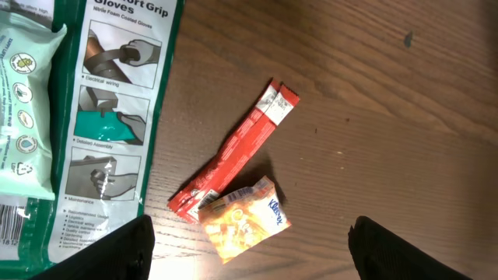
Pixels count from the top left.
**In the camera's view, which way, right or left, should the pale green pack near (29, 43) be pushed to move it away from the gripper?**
left

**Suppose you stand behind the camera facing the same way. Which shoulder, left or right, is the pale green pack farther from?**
right

